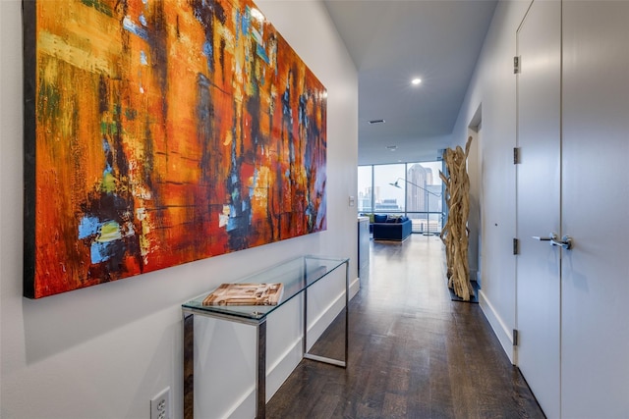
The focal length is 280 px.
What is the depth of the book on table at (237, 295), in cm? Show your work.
Endpoints: (208, 294), (282, 294)
Actual span: about 29.7 cm
Span in pixels = 282 - 208 = 74 px
Distance = focal length * actual span / span in pixels = 280 * 29.7 / 74 = 112.4 cm
